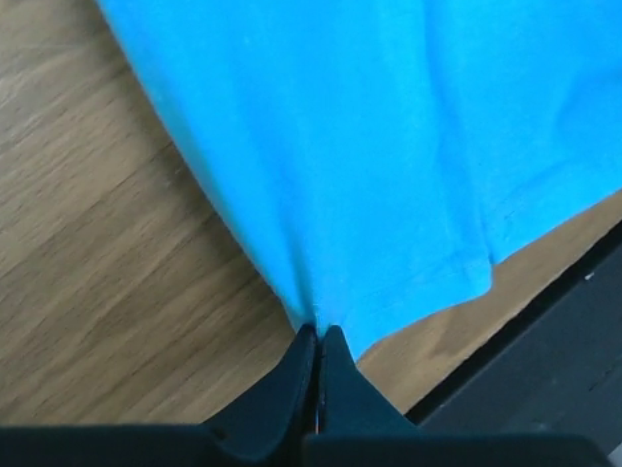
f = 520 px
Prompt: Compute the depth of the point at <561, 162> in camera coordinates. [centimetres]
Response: It's 18.4 centimetres away.

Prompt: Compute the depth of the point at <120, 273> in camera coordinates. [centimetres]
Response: Its depth is about 14.7 centimetres.

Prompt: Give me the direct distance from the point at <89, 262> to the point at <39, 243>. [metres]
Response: Roughly 0.013 metres in a straight line.

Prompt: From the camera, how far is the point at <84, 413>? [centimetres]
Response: That's 15.4 centimetres.

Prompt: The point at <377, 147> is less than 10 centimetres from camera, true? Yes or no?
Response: No

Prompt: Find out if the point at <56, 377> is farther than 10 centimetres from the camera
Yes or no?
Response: Yes

